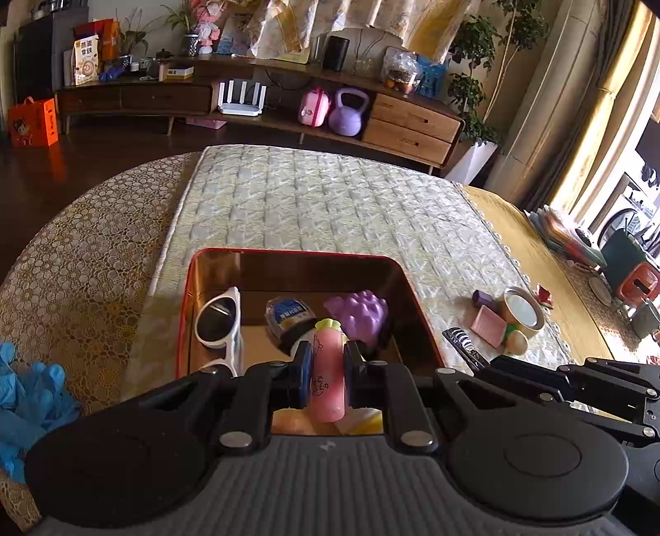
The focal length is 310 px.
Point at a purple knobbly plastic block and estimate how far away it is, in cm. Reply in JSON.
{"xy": [361, 313], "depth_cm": 23.9}
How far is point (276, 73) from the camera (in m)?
1.555
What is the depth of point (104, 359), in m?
0.208
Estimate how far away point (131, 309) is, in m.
0.249
